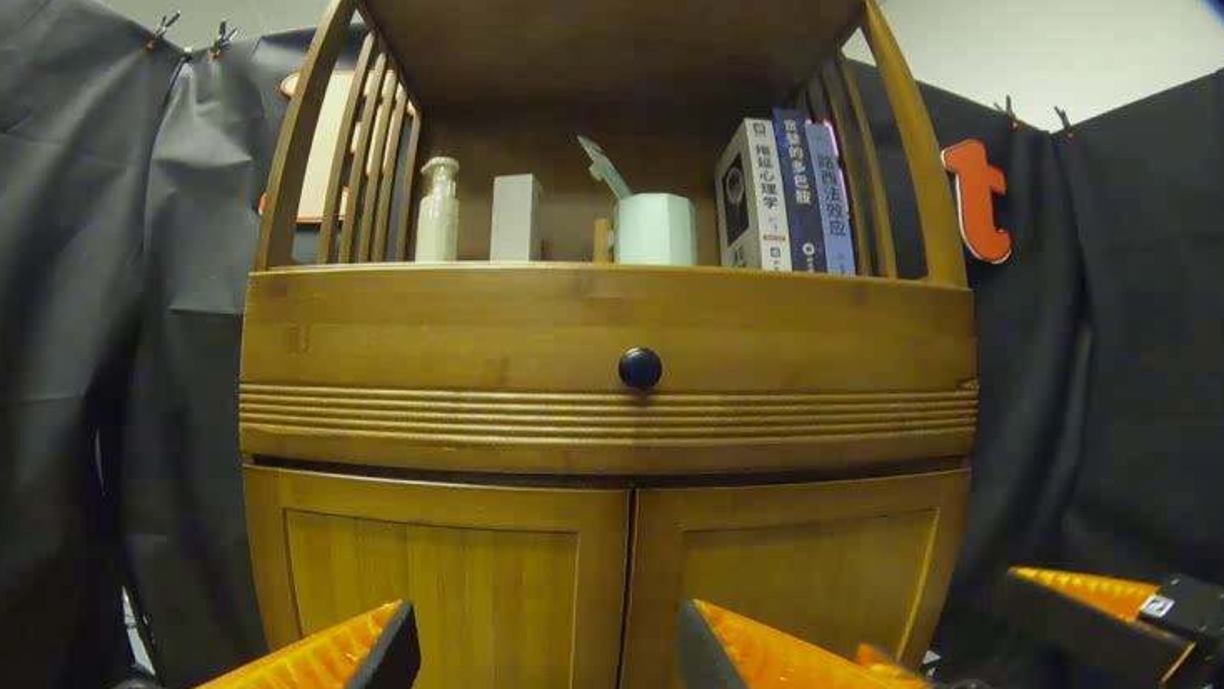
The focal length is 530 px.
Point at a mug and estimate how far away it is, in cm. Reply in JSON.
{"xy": [654, 219], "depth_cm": 45.4}
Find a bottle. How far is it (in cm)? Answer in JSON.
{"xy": [439, 206], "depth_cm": 53.9}
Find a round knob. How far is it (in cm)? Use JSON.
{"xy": [639, 364], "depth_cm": 30.3}
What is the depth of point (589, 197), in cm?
69.6
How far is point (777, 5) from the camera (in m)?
0.423
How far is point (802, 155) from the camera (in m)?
0.509
